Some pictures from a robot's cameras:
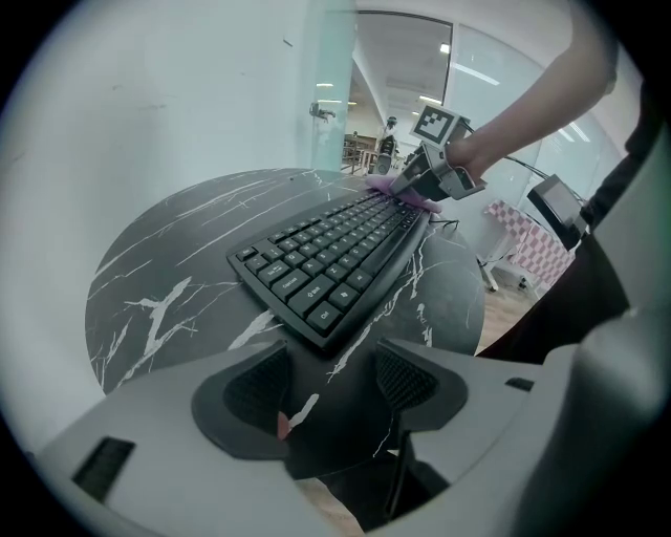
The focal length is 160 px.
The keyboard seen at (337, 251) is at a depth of 16 cm.
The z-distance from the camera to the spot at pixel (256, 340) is 10 cm.
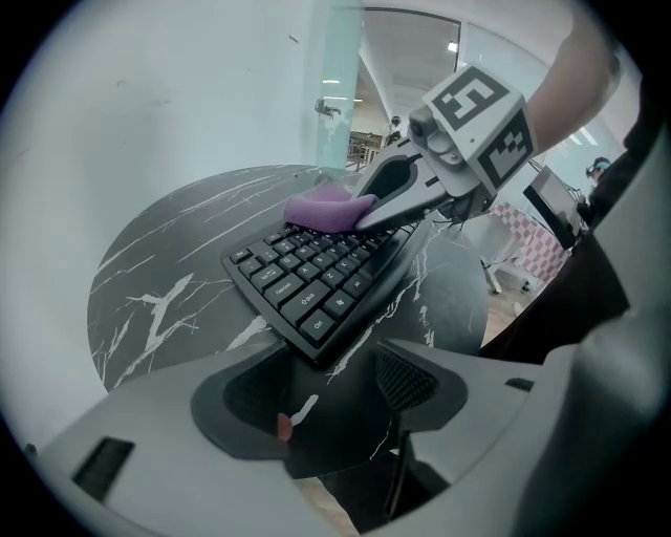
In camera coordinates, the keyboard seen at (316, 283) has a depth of 12 cm.
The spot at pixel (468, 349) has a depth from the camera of 11 cm.
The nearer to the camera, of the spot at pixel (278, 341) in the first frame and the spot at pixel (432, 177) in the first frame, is the spot at pixel (278, 341) in the first frame.
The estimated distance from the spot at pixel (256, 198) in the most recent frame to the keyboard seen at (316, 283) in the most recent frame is 27 cm.
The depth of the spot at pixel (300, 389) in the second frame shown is 8 cm.
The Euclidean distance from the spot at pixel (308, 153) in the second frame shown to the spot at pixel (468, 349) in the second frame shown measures 109 cm.
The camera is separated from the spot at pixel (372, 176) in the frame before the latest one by 35 cm.
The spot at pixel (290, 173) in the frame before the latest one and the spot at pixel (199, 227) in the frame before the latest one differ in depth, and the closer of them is the spot at pixel (199, 227) in the frame before the latest one.
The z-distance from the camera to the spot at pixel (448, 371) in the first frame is 5 cm.
